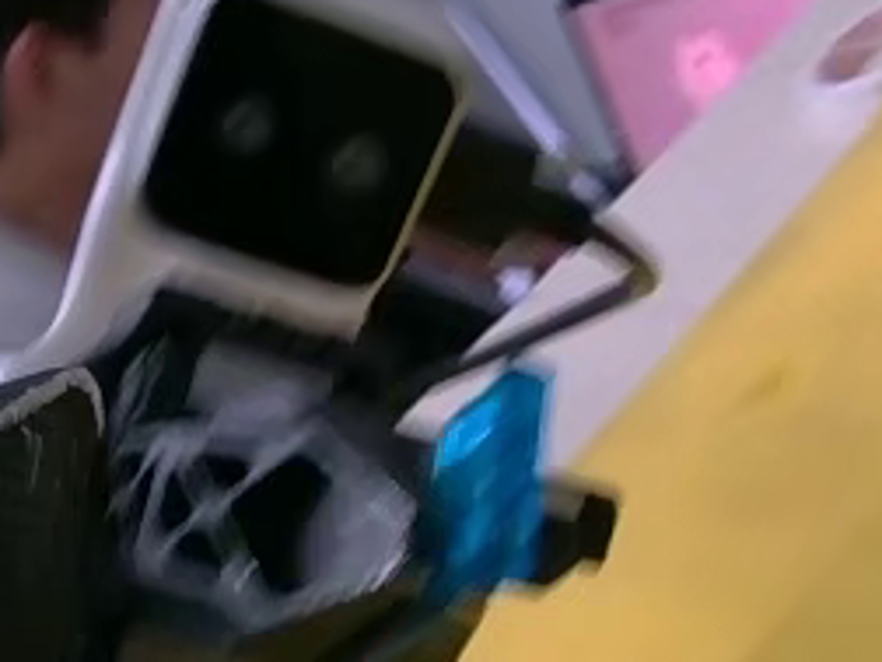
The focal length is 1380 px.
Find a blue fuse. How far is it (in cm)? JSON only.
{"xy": [488, 464], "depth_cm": 17.9}
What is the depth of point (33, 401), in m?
0.092
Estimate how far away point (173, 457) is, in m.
0.179
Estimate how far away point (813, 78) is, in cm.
70.1
